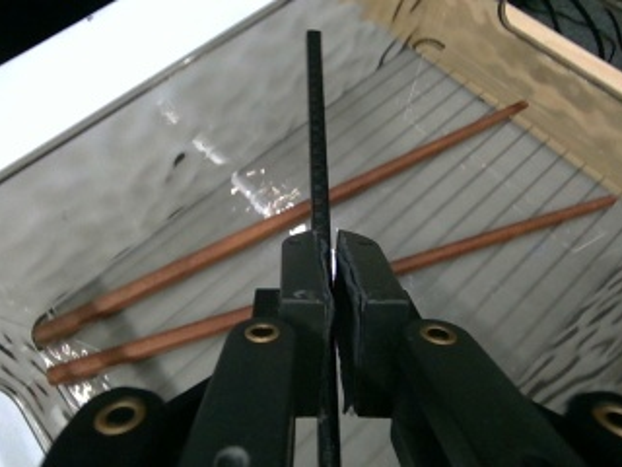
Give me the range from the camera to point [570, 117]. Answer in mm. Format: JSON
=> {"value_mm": 211}
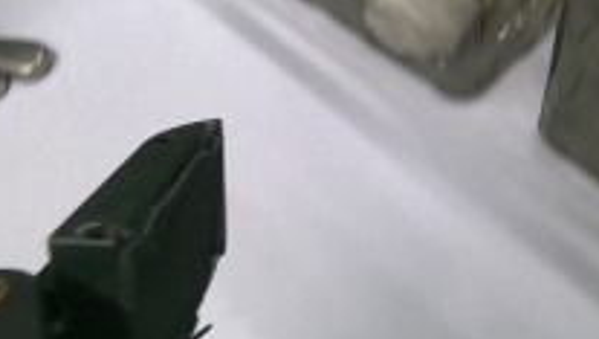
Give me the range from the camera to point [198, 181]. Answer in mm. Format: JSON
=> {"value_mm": 86}
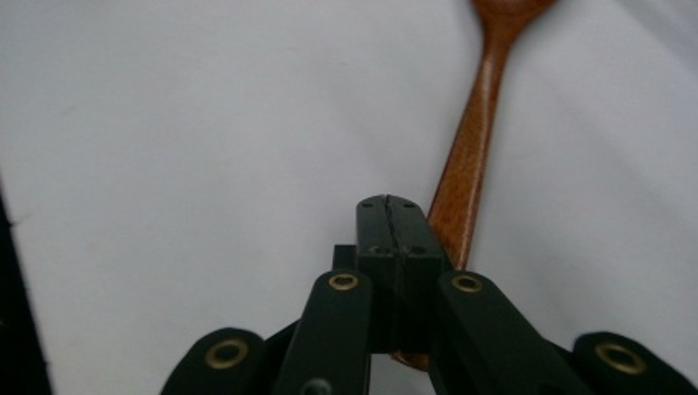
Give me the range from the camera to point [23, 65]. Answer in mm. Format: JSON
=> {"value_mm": 149}
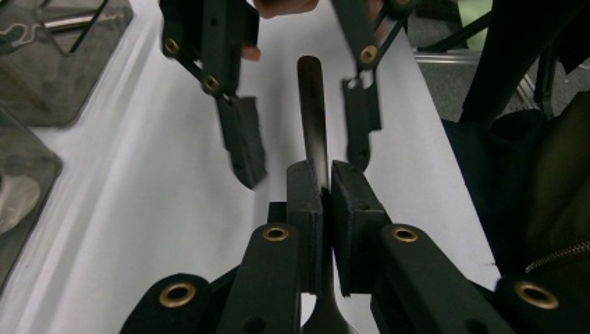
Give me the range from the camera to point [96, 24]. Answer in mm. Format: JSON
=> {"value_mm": 232}
